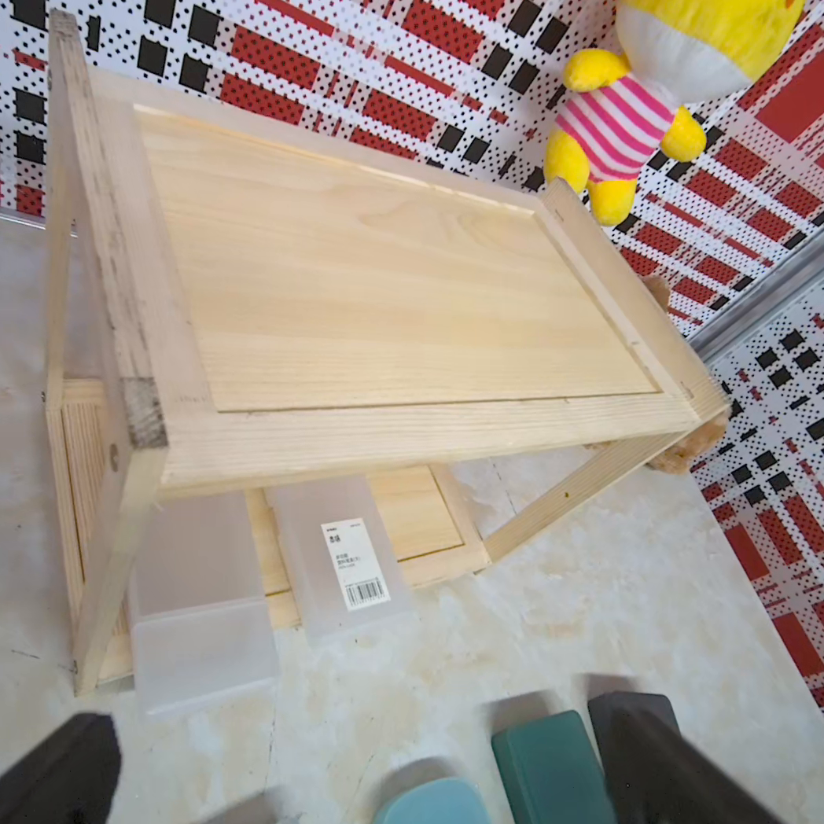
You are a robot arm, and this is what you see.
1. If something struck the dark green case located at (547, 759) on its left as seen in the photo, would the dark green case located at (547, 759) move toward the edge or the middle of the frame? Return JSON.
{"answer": "the edge"}
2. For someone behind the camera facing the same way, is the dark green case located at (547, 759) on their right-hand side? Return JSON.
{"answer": "yes"}
